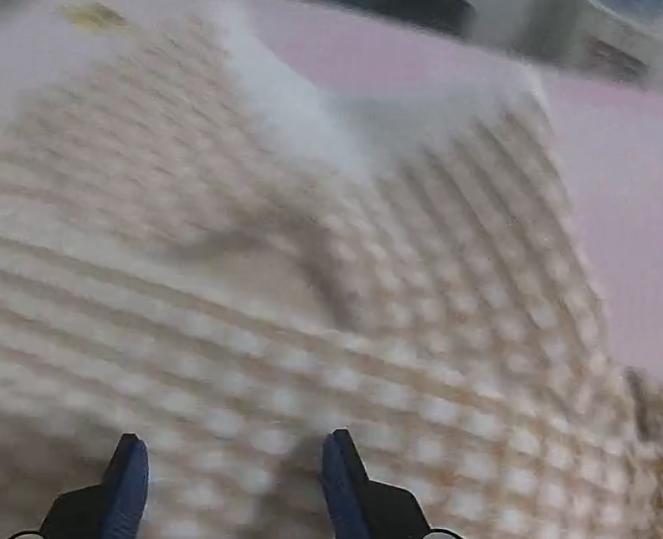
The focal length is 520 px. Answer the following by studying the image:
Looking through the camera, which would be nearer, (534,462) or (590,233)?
(534,462)

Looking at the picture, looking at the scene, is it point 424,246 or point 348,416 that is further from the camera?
point 424,246

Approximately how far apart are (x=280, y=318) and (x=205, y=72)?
127mm

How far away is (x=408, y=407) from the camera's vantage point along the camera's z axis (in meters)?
0.134

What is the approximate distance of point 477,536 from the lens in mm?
116

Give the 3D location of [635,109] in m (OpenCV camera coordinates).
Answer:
(0.235, -0.125, 0.328)

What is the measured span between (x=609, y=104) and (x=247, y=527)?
14.57 inches

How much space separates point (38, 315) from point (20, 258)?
0.024 meters

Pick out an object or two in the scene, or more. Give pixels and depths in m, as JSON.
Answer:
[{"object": "checked coat", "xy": [224, 294], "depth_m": 0.148}]

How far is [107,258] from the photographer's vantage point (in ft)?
0.498

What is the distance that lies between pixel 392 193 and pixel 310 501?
119mm

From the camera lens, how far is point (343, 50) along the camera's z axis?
328mm

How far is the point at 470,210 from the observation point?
0.182 metres

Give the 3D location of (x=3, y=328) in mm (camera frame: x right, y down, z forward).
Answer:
(-100, 17, 135)

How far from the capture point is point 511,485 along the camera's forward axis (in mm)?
126

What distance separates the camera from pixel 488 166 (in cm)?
18.2

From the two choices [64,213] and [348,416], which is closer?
[348,416]

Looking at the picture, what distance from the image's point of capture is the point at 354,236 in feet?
0.607
